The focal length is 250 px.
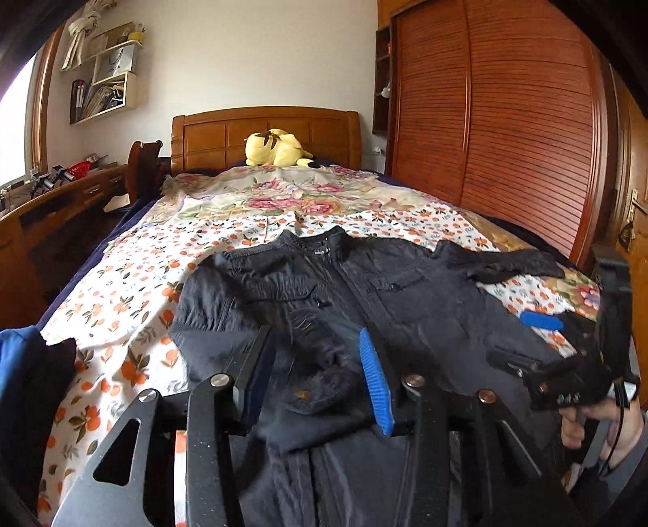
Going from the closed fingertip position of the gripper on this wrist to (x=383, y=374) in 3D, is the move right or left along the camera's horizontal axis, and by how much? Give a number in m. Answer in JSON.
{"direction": "right", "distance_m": 0.023}

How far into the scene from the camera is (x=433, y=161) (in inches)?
47.23

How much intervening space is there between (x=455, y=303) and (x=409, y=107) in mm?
1462

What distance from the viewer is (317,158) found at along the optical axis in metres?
1.678

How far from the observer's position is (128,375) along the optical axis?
0.229m

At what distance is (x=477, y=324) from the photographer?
1.075 ft

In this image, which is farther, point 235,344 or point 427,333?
point 427,333

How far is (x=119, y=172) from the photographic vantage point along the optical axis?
4.084ft

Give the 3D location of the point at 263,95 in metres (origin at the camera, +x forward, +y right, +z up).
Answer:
(1.483, -0.405, 1.304)

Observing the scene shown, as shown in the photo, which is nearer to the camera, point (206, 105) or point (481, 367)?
point (481, 367)

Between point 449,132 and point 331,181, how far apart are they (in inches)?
28.49

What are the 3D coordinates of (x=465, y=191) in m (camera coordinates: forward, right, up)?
(1.020, 0.714, 0.391)

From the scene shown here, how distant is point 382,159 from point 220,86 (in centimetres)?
146.2

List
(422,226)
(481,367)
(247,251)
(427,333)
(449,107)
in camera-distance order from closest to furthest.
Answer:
(481,367), (427,333), (247,251), (422,226), (449,107)

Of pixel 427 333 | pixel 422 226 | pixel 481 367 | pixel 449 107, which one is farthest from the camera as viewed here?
pixel 449 107

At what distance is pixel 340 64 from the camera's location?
148.1 centimetres

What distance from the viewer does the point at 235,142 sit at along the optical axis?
4.956ft

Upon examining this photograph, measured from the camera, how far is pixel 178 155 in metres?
1.411

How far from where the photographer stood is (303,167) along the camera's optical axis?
4.782 feet

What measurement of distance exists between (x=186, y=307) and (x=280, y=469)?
0.839 feet

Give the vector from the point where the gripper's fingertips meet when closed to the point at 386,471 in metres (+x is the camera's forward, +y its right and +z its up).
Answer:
(0.016, 0.054, -0.123)

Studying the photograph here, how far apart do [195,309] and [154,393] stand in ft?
0.920

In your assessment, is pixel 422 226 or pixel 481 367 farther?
pixel 422 226

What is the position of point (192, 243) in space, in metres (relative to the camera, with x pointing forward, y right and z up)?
(0.587, -0.326, 0.076)

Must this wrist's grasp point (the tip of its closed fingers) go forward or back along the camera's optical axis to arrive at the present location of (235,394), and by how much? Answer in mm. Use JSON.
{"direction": "back", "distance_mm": 60}

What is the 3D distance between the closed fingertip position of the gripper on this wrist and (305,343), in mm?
191

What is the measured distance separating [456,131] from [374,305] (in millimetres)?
1124
